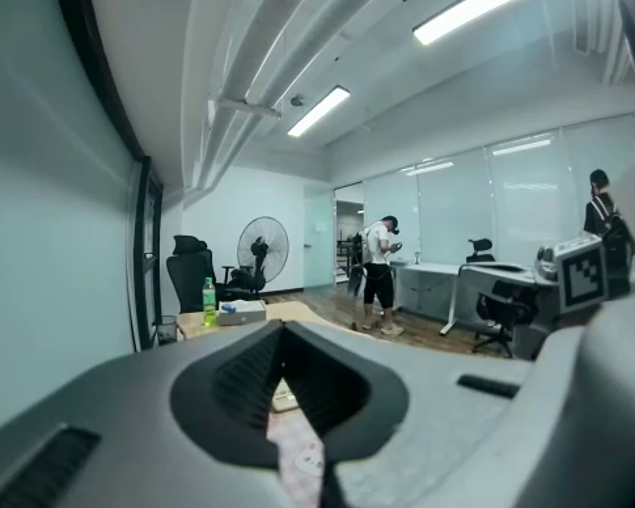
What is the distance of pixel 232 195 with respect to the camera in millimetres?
2992

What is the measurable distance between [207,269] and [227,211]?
1553 mm

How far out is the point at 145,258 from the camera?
54.97 inches

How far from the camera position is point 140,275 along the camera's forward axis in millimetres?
1055

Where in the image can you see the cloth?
(300, 464)

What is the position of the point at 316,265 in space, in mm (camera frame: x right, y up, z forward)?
(-24, -228, 4021)

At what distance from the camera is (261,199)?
3287 millimetres

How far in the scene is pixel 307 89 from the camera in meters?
2.11

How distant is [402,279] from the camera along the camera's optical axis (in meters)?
2.98

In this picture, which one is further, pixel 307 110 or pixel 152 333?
pixel 307 110

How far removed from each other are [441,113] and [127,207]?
3.70 meters

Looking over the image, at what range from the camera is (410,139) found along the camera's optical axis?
8.655ft

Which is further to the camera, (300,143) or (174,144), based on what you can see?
(300,143)

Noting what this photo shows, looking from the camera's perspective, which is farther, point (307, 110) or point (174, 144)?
point (307, 110)

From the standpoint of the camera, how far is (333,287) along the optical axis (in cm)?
429.5

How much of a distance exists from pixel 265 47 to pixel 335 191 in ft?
12.32

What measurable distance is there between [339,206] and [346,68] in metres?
2.76

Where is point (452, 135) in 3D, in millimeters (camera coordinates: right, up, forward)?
(1899, 1513, 2182)
